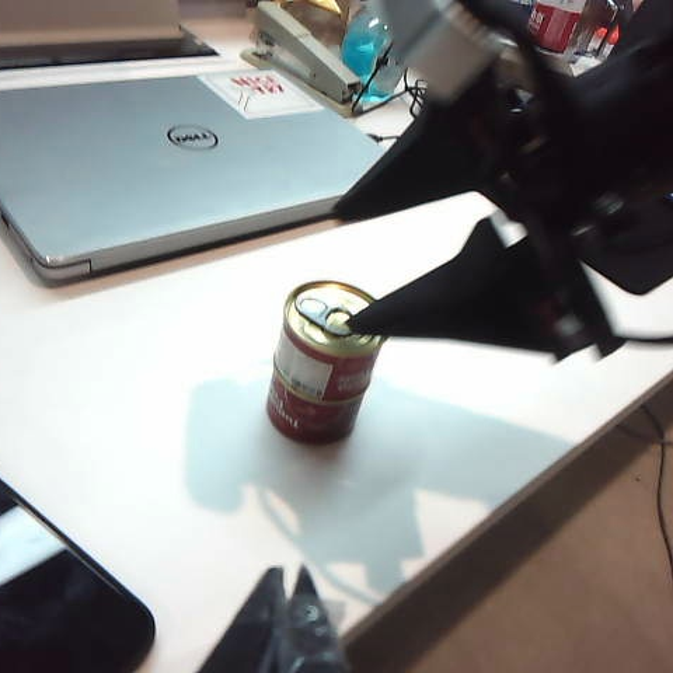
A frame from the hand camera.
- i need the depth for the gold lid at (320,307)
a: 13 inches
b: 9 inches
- a
